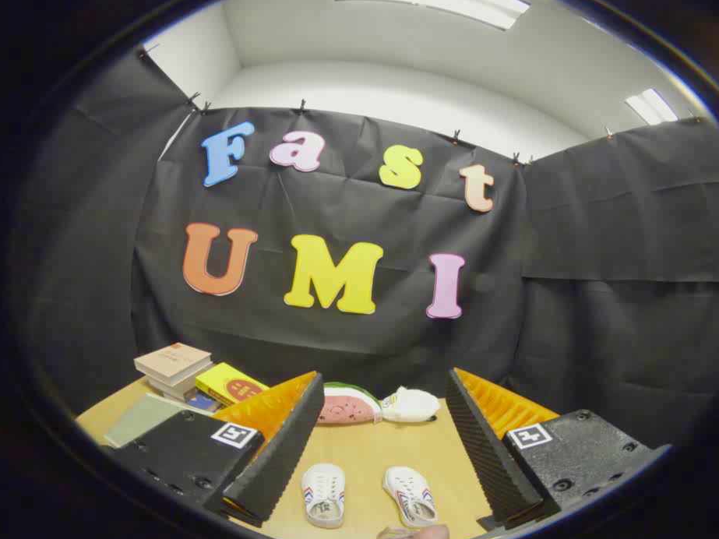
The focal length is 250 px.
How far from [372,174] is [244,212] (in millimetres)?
571

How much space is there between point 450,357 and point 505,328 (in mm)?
311

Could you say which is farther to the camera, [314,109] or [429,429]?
[314,109]

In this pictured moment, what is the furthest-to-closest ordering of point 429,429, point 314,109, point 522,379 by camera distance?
point 314,109 > point 522,379 > point 429,429

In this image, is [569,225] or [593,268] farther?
[569,225]

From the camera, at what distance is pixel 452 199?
1.037 meters

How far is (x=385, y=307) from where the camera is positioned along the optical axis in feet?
3.112

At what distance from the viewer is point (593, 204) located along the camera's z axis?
0.654 metres

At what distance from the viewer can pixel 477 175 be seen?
1.062 meters

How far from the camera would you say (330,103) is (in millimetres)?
1070

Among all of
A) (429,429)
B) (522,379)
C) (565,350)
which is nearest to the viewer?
(429,429)

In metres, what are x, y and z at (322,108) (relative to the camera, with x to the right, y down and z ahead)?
(-0.232, -0.975, 1.057)

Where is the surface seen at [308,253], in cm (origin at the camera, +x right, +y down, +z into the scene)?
(-19.5, -7.0, 94.8)

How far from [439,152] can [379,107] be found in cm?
46.4

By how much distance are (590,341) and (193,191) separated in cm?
183.5

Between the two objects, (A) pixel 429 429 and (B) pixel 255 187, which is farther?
(B) pixel 255 187

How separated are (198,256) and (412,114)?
1330 millimetres

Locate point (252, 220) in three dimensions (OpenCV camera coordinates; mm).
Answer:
(-443, -230, 950)

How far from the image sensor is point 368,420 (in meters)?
0.623

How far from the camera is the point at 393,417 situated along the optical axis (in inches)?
24.54

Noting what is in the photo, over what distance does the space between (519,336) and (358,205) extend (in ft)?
3.315

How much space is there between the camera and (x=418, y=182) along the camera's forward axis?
1027mm

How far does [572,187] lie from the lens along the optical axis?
0.764m
